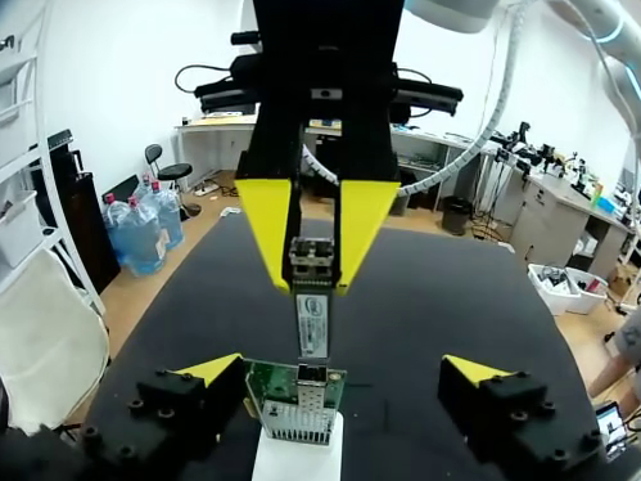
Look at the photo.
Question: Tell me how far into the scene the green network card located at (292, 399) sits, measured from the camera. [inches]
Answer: 5.9 in

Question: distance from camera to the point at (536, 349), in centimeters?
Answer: 29.2 cm

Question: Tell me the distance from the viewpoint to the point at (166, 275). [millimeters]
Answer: 1533 mm

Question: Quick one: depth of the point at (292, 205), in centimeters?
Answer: 12.7 cm

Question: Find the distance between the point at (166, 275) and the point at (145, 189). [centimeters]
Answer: 66.6 cm

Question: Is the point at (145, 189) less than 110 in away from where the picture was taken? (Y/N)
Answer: Y

